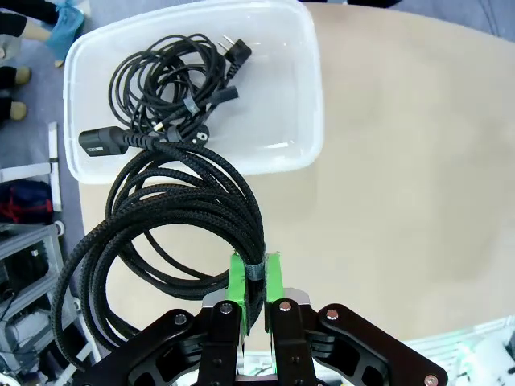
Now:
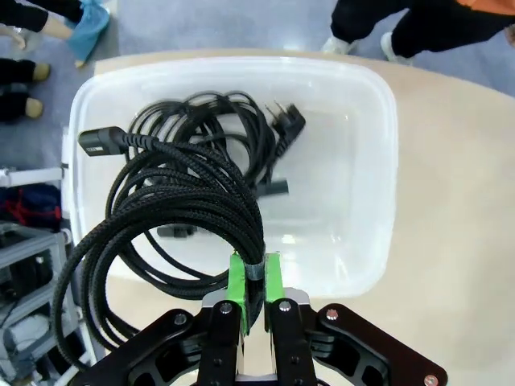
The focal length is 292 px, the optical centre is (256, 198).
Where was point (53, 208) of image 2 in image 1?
[44, 202]
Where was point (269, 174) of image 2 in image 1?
[221, 84]
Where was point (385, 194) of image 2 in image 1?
[313, 83]
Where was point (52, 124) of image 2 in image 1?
[37, 123]
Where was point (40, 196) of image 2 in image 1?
[31, 192]
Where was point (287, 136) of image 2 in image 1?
[237, 61]
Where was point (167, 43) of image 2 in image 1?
hidden
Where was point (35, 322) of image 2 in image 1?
[35, 319]
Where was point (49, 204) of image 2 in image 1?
[40, 199]
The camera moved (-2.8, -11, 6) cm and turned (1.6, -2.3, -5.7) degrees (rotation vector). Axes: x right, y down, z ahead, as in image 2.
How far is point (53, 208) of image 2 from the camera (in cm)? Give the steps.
Same point in image 1: (44, 202)
Lens distortion: too large to triangulate
Estimated depth: about 131.1 cm
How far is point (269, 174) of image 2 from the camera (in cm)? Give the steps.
Same point in image 1: (221, 84)
Lens distortion: too large to triangulate
Estimated depth: about 28.4 cm
